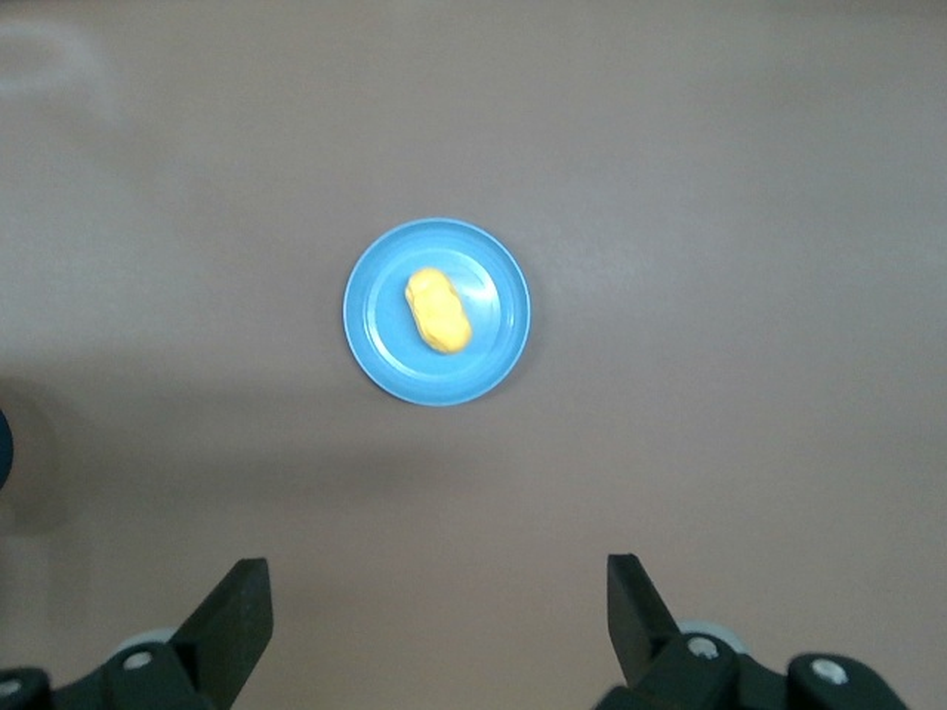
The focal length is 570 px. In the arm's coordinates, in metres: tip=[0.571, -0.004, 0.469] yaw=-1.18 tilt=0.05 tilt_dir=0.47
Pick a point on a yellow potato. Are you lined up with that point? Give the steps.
Yellow potato: pixel (441, 321)
Where the gripper would land: (464, 387)
Gap right in the image: about -0.021 m
Gap up in the image: about 0.069 m
Image right, in the arm's axes = (cos(yaw), sin(yaw)) = (cos(-1.18), sin(-1.18)) = (0.381, -0.925)
Image up, in the arm's axes = (-sin(yaw), cos(yaw)) = (0.925, 0.381)
Move = gap right * image right + gap up * image up = -0.021 * (0.381, -0.925) + 0.069 * (0.925, 0.381) = (0.056, 0.046) m
New position = tip + move = (0.571, -0.004) + (0.056, 0.046) = (0.627, 0.042) m
Distance to move = sqrt(0.056^2 + 0.046^2) = 0.072 m
Lined up (within 0.02 m)? 0.072 >= 0.02, so no
